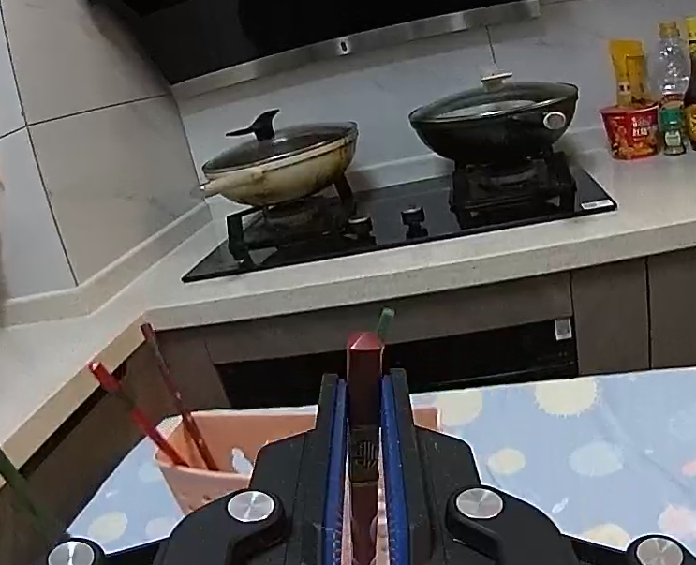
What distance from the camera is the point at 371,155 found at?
1.363 meters

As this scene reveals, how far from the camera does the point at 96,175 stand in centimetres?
105.7

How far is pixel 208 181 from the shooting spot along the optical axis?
1.077m

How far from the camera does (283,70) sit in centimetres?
128.7

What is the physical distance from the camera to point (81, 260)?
0.989 metres

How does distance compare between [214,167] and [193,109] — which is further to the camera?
[193,109]

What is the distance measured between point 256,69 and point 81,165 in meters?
0.492

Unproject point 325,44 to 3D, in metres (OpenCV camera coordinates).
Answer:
(-0.053, -0.532, 1.228)

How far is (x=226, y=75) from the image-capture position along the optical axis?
1.310 meters

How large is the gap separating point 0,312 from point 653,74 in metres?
1.517

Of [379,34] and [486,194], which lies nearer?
[486,194]

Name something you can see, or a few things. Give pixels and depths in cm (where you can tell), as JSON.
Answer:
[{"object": "blue dotted tablecloth", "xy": [644, 464], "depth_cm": 42.7}, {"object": "dark red chopstick", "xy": [363, 557]}, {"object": "pink perforated utensil basket", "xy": [199, 461]}]

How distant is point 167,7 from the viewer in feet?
3.739

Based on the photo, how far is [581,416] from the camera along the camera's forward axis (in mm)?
507

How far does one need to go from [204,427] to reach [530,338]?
0.588m

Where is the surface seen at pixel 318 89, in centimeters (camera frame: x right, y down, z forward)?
(-7.3, -45.5, 132.3)

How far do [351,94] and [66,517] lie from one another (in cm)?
106.6
